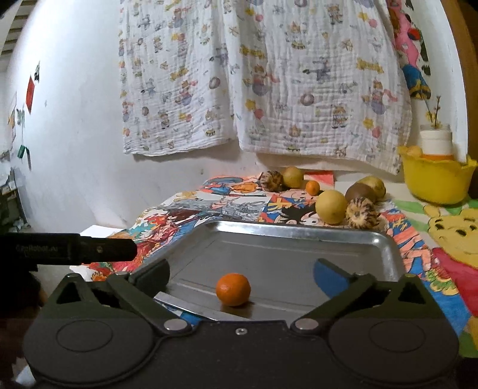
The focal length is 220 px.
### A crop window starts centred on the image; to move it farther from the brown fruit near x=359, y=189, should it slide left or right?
left

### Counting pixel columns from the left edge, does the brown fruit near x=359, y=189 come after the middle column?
yes

